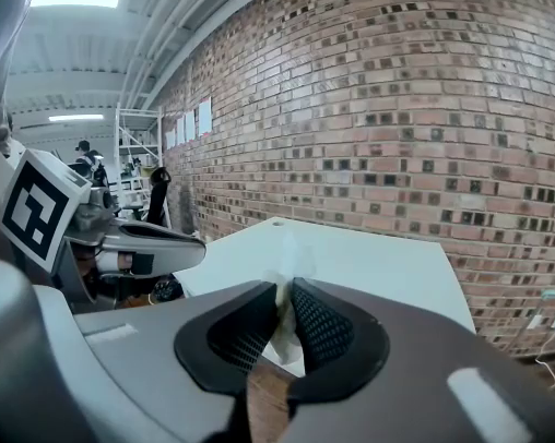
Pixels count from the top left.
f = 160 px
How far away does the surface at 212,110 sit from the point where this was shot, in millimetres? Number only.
1073
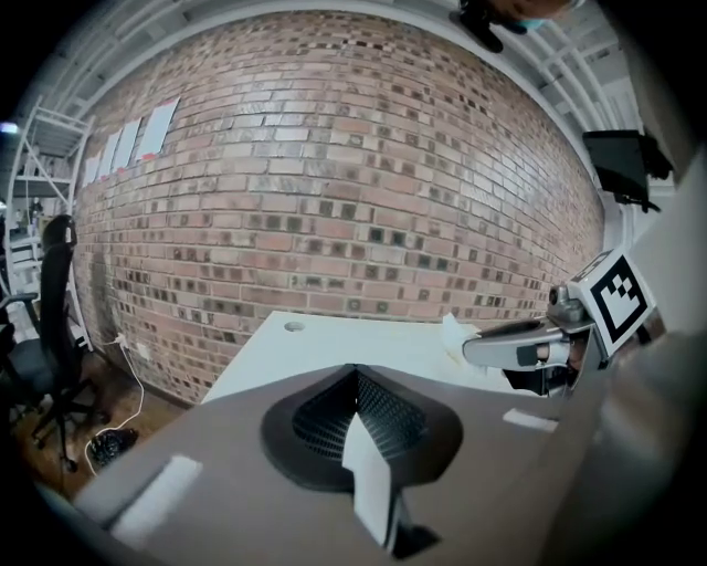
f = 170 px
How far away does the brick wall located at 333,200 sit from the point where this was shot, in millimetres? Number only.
481
